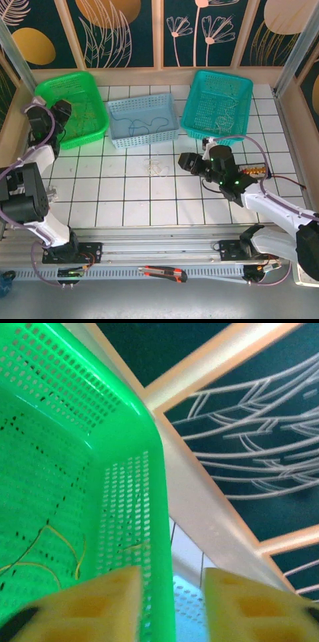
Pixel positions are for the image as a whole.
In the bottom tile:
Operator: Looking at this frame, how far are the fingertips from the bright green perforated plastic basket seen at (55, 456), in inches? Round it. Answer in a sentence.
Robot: The separation between the fingertips and the bright green perforated plastic basket seen at (55, 456) measures 11 in.
